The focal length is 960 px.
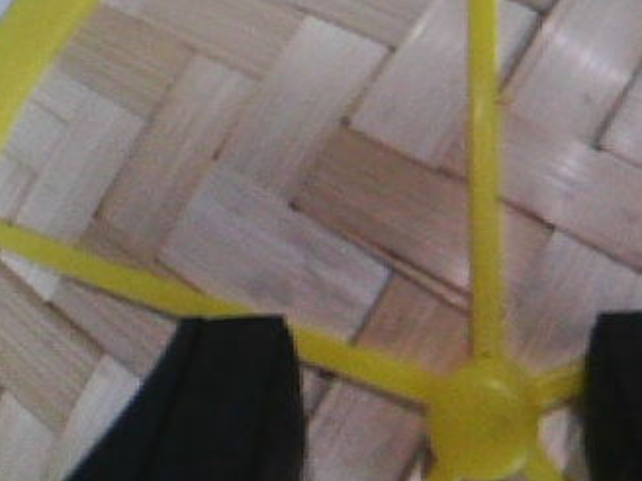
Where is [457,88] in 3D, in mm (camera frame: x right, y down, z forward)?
(19, -21, 132)

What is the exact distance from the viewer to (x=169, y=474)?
89 millimetres

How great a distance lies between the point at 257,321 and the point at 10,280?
6.3 cm

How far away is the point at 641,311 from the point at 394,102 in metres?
0.045

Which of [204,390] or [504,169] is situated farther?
[504,169]

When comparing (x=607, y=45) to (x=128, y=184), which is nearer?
(x=607, y=45)

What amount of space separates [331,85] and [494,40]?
0.081 feet

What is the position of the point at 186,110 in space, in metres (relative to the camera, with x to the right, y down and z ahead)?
(-0.021, -0.020, 0.150)

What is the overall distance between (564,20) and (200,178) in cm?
5.8

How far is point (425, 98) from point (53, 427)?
0.242ft

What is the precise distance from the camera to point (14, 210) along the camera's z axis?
0.162 m

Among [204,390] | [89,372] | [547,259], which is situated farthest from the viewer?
[89,372]

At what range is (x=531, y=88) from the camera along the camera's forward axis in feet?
0.426

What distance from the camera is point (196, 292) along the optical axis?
143mm

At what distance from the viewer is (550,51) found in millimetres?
130

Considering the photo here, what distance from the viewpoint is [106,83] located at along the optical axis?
0.158 metres

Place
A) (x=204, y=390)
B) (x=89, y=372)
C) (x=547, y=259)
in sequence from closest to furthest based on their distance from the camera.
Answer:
(x=204, y=390) < (x=547, y=259) < (x=89, y=372)

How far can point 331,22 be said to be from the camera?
5.62 inches

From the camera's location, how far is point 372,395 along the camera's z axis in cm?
13.4

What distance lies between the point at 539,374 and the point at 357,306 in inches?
1.02

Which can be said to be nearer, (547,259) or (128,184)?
(547,259)

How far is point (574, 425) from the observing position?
0.128 metres

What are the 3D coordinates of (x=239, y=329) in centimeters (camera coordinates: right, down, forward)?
(-0.9, 1.0, 11.2)
